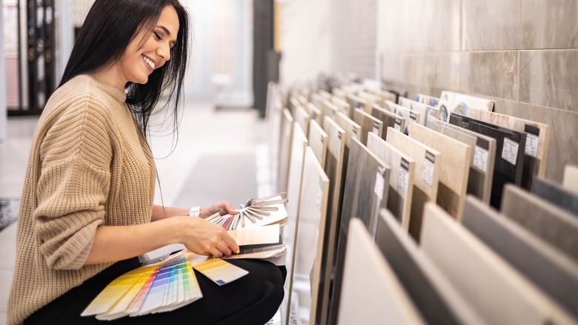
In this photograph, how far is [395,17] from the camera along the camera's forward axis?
176 inches

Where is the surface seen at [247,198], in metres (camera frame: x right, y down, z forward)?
(-0.35, 0.30, 4.71)

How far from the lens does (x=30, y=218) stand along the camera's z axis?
1564 mm

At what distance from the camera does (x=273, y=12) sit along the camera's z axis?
37.7 feet

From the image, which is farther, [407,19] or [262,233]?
[407,19]

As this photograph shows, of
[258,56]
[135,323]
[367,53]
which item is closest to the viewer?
[135,323]

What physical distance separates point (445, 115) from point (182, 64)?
1.06m

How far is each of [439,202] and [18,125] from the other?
9.33 metres

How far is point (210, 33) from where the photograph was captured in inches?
653

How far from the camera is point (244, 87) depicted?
17172mm

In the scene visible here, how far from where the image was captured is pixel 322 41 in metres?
9.99

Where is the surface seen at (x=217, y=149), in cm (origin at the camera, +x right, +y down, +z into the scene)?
(-93, -17, 745)

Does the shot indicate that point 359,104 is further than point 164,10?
Yes

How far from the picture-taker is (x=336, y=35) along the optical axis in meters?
9.05

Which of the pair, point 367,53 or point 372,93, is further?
point 367,53

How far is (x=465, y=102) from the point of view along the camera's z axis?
2484 millimetres

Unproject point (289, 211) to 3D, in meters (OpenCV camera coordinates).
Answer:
(0.00, 0.23, 2.69)

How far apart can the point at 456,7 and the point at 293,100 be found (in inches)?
58.9

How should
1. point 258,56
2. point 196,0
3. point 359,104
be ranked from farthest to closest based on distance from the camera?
point 196,0 > point 258,56 > point 359,104

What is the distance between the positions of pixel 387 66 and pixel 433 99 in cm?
211

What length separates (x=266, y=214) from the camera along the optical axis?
6.91 feet

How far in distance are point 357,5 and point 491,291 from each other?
21.4 ft

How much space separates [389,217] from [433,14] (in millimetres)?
2614
